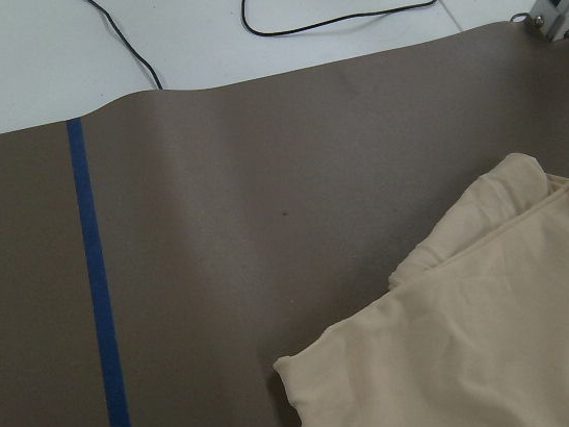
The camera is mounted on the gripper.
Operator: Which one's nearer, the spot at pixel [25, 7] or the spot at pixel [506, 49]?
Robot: the spot at pixel [506, 49]
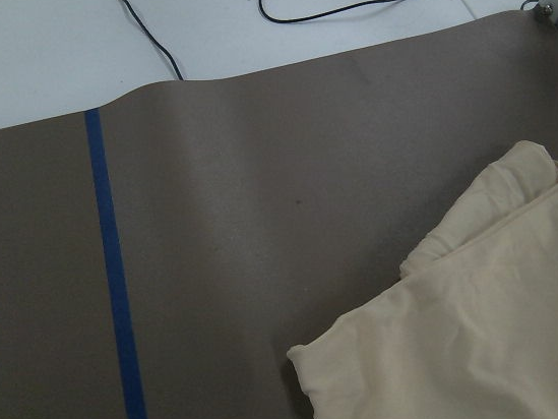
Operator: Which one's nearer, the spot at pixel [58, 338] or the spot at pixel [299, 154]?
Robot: the spot at pixel [58, 338]
